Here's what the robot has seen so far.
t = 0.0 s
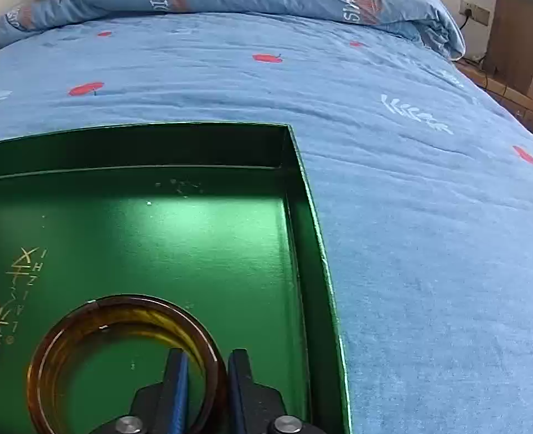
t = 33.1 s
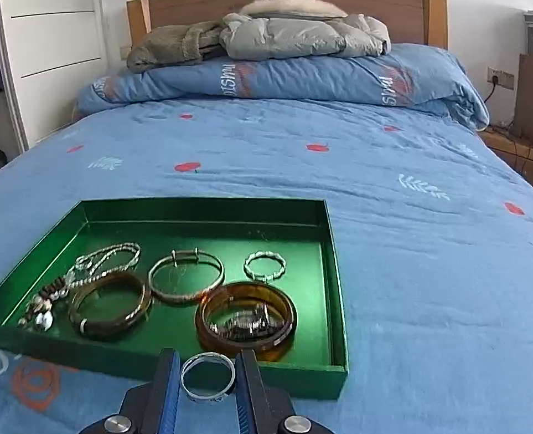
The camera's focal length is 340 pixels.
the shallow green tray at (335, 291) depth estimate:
25.5 cm.
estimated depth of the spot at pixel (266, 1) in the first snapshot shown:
83.5 cm.
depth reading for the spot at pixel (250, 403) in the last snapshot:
8.1 cm.
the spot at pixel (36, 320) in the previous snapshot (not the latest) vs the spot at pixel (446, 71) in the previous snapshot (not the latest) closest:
The spot at pixel (36, 320) in the previous snapshot (not the latest).
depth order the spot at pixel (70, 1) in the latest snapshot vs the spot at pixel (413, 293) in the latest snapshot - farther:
The spot at pixel (70, 1) in the latest snapshot.
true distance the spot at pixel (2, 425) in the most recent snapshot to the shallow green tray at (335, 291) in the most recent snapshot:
27.2 cm.
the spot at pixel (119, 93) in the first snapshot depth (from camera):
33.1 cm.
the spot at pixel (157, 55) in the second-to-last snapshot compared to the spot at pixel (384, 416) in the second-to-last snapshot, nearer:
The spot at pixel (384, 416) in the second-to-last snapshot.
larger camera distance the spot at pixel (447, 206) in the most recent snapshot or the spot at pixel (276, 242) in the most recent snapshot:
The spot at pixel (447, 206) in the most recent snapshot.
